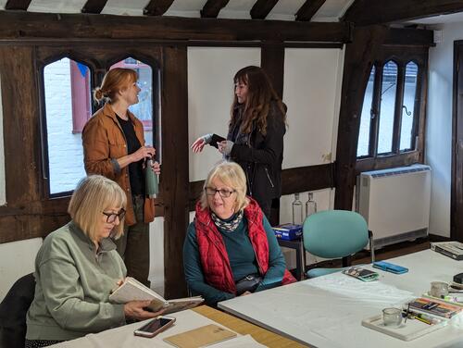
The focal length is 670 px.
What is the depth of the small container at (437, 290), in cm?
274.6
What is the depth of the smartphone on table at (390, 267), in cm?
315.2
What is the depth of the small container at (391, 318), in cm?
239.5
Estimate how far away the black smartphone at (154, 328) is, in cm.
232.0
